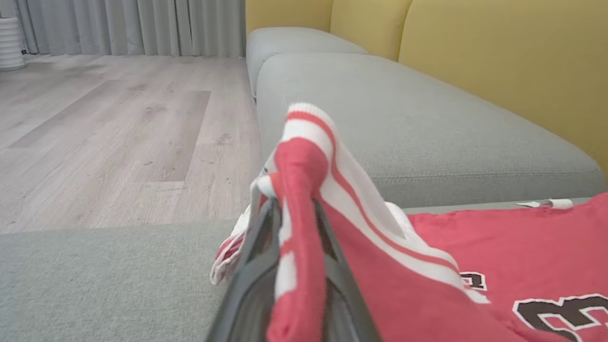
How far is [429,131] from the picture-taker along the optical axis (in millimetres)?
620

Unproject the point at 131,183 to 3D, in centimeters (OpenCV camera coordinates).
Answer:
(-55.9, 3.9, 109.2)

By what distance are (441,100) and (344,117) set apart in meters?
0.27

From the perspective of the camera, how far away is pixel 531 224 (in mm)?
338

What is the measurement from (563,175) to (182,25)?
10.842ft

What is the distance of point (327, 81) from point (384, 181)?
46.9 centimetres

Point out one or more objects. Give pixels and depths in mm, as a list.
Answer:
- jersey [545, 280]: 256 mm
- yellow backrest [581, 53]: 705 mm
- wooden floor [49, 124]: 1509 mm

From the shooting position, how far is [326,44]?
68.09 inches

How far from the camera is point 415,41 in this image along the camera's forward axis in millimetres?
1373

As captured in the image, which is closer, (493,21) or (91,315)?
(91,315)

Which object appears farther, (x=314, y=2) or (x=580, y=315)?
(x=314, y=2)

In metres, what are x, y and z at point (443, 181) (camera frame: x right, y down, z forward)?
(0.209, 0.016, 0.529)

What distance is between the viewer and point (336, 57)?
51.06 inches

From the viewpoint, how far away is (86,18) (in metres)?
2.99

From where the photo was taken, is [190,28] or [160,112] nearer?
[160,112]

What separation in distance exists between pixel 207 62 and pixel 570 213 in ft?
10.02

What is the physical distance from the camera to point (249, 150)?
1.39 meters

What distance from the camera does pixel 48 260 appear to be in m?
0.27
